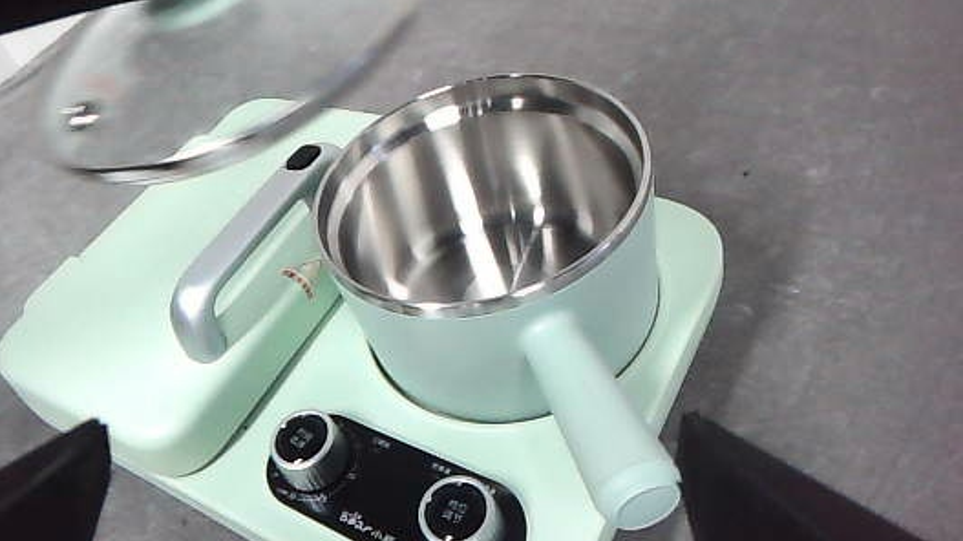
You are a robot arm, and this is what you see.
<question>Are both of these false from the camera's view: 'the lid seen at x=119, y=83 is right of the gripper' and 'the gripper is left of the lid'?</question>
<answer>Yes.</answer>
<question>In the camera image, does the lid fail to be on the gripper's left?</question>
<answer>No.</answer>
